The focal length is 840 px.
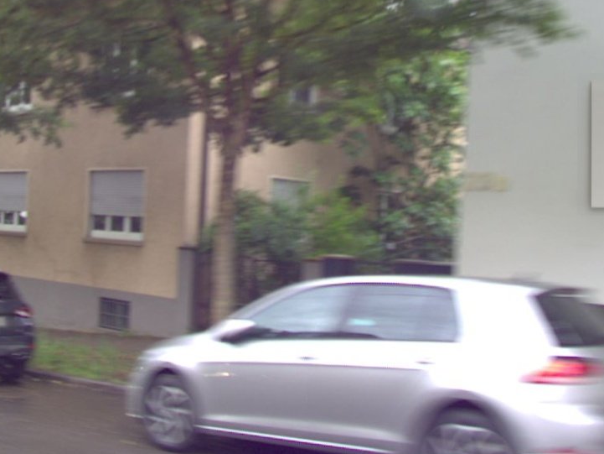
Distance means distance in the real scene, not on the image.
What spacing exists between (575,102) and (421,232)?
8771mm

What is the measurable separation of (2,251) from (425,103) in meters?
11.0

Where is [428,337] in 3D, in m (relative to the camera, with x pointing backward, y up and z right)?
(-5.49, -0.70, 0.81)

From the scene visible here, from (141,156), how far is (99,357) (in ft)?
16.9

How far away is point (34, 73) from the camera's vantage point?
11.6 metres

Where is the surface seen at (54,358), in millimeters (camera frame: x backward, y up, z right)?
(-12163, -1901, -3676)

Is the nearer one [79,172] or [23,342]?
[23,342]

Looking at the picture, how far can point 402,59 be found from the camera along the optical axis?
28.9ft

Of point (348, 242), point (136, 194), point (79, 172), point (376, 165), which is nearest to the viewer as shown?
point (348, 242)

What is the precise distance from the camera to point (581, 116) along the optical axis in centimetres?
1110

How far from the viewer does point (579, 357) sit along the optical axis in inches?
198

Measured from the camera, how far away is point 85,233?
18.4 metres

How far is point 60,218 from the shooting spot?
1899cm

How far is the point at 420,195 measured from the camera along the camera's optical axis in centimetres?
1898

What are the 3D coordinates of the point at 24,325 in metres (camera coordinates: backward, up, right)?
(-10.39, -1.21, -3.54)

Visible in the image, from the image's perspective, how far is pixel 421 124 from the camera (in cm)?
2029

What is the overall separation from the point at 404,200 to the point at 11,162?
33.1 feet

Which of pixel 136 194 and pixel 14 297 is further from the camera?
pixel 136 194

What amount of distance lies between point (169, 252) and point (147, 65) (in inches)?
217

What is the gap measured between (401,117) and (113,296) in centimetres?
733

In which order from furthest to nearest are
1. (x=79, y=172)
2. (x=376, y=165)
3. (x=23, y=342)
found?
(x=376, y=165)
(x=79, y=172)
(x=23, y=342)

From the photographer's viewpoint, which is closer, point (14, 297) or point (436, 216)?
point (14, 297)

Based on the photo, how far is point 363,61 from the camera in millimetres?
8970
